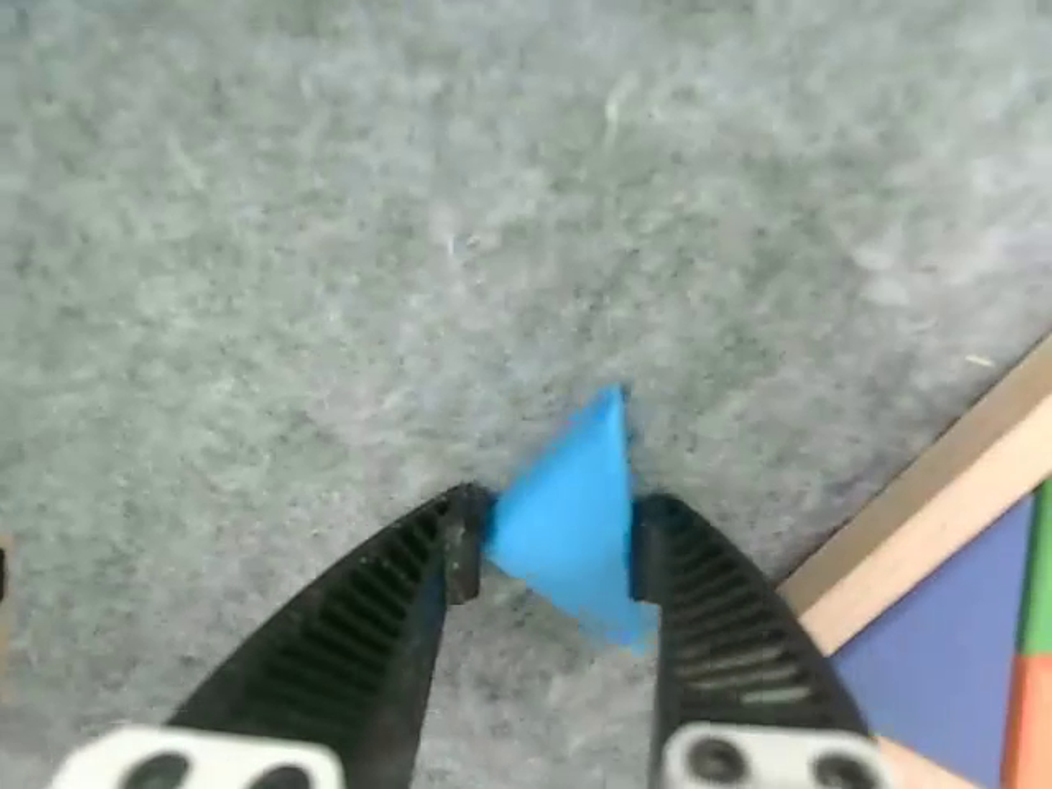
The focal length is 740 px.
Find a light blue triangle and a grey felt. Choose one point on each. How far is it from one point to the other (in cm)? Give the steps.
Light blue triangle: pixel (576, 469), depth ≈ 11.9 cm
Grey felt: pixel (329, 212), depth ≈ 10.3 cm
Offset across the image ≈ 5.1 cm
Depth offset = 11.9 − 10.3 = 1.6 cm
Distance = √(offset across the image² + depth offset²) = √(5.1² + 1.6²) = 5.3 cm
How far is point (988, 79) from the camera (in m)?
0.095
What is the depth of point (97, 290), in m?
0.110
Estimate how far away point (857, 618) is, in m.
0.125
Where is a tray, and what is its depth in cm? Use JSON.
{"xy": [921, 510], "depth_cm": 11.5}
